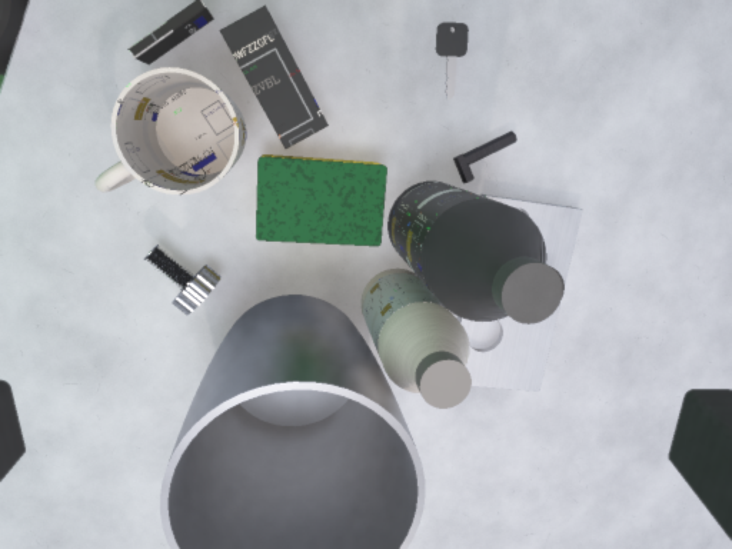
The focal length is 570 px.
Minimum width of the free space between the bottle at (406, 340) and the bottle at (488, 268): 0.6 centimetres
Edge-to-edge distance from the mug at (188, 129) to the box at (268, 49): 1.5 centimetres
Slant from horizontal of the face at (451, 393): 0 degrees
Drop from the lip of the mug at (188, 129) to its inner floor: 9.0 centimetres
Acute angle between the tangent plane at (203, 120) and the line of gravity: 90 degrees
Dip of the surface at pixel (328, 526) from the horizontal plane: 89 degrees
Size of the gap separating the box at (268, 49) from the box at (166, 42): 1.2 centimetres
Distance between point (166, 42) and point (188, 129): 6.0 centimetres
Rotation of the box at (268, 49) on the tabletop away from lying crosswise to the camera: 62 degrees
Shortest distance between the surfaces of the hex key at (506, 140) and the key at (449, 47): 4.2 centimetres
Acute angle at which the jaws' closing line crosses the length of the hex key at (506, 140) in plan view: 26 degrees
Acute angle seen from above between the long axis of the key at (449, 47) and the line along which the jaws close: 90 degrees
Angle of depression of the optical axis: 74 degrees
